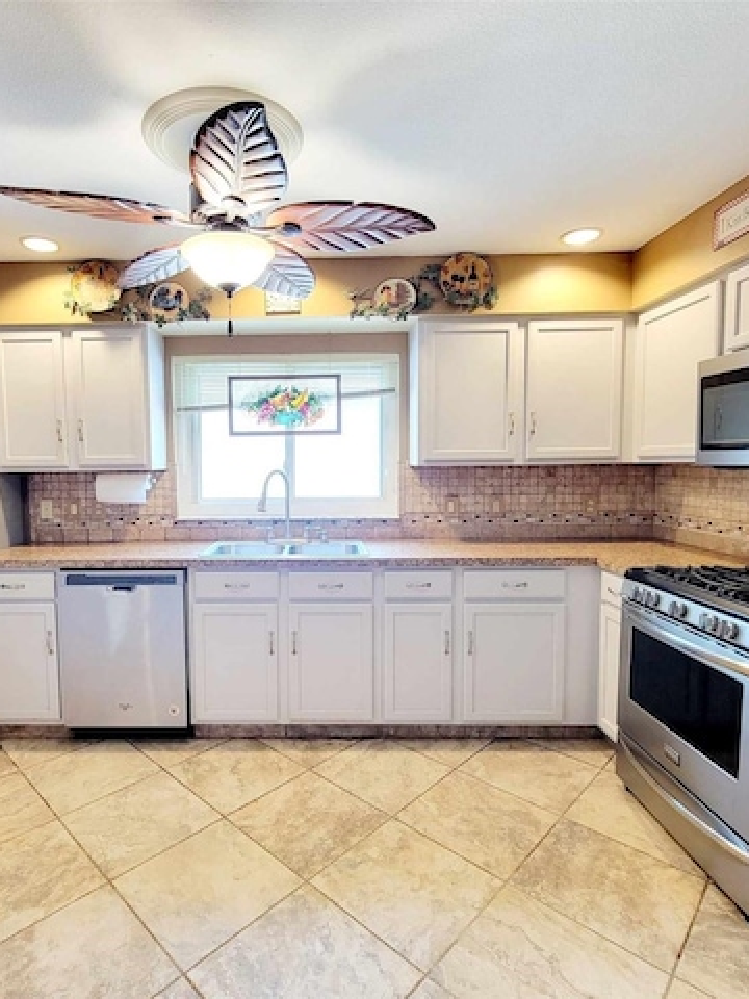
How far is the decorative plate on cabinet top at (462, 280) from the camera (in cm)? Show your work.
Edges: (467, 252), (467, 309)
Actual size ≈ 28.8 cm
Apparent size = 309 - 252 = 57 px
Focal length ≈ 540 px
Distance from the camera = focal length × actual size / apparent size = 540 × 28.8 / 57 = 272.8 cm
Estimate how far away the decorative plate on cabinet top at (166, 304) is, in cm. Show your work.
Edges: (147, 301), (190, 301)
Actual size ≈ 21.8 cm
Apparent size = 190 - 147 = 43 px
Distance from the camera = focal length × actual size / apparent size = 540 × 21.8 / 43 = 273.8 cm
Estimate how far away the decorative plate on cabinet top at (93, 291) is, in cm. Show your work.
Edges: (93, 260), (93, 315)
Actual size ≈ 28.4 cm
Apparent size = 315 - 260 = 55 px
Distance from the camera = focal length × actual size / apparent size = 540 × 28.4 / 55 = 278.8 cm
